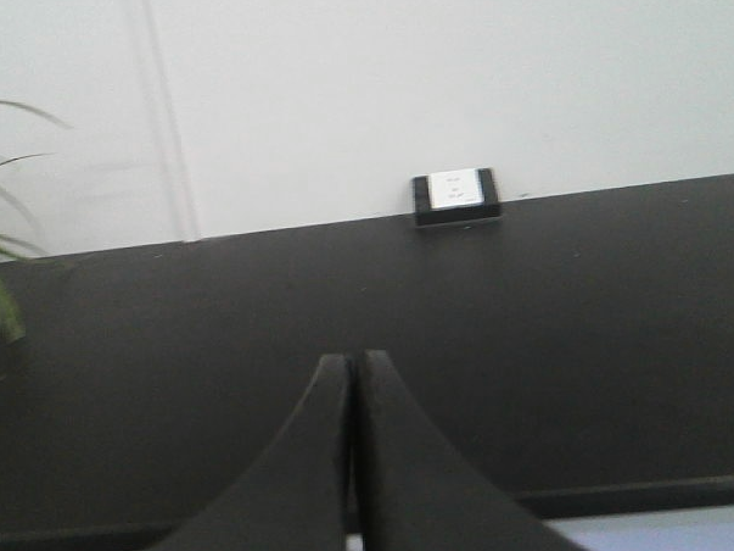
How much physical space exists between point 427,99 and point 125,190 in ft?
1.91

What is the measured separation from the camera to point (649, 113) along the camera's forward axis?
104.2cm

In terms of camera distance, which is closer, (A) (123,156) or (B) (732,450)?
(B) (732,450)

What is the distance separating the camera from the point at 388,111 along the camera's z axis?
41.03 inches

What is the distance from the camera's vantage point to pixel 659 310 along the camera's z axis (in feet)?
2.14

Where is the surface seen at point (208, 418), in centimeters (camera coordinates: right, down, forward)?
(-15.1, 13.6, 57.3)

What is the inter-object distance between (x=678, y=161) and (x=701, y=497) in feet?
2.65

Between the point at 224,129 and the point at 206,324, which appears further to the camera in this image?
the point at 224,129

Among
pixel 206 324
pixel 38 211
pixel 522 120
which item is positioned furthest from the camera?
pixel 38 211

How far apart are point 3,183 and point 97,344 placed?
0.55 metres

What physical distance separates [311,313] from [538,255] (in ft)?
1.08

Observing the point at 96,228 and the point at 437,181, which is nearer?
the point at 437,181

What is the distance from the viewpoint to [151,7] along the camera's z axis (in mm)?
982

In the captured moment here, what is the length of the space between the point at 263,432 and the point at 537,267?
17.14 inches

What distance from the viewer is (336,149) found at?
3.506 ft

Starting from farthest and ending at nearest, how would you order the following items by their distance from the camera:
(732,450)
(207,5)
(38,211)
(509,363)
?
1. (38,211)
2. (207,5)
3. (509,363)
4. (732,450)

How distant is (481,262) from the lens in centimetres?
84.0

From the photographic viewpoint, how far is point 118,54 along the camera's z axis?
39.73 inches

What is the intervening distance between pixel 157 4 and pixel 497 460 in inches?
35.77

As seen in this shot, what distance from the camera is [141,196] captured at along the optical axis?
3.626ft

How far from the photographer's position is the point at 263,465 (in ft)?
0.26

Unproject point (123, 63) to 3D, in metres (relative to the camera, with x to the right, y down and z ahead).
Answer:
(-0.425, -0.370, 1.015)

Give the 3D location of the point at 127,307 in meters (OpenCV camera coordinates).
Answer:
(-0.344, 0.046, 0.852)
